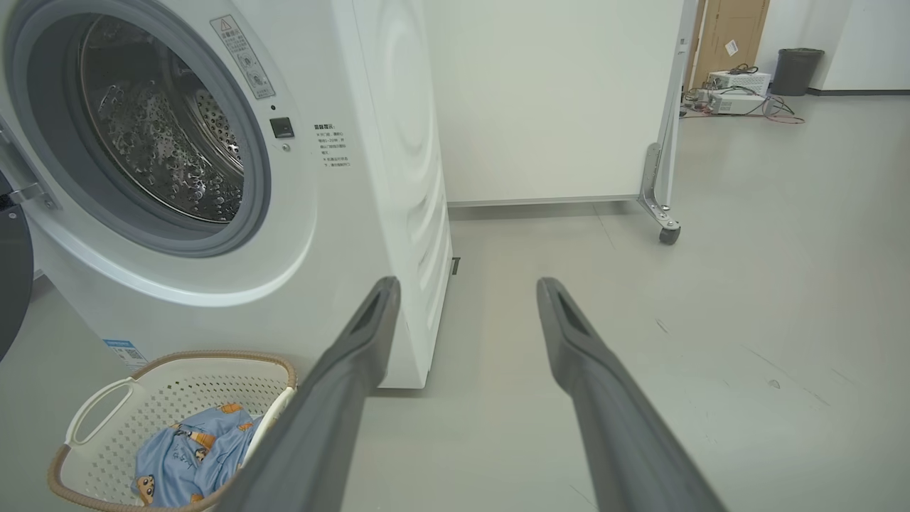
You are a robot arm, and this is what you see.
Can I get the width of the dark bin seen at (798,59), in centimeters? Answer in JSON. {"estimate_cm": 22.3}
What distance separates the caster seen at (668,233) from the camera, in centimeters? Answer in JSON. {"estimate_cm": 94.5}
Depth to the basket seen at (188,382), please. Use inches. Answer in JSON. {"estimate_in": 22.8}
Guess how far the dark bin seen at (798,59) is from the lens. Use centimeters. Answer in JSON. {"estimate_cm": 215.4}
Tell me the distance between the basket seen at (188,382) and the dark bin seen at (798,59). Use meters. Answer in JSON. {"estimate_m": 3.509}
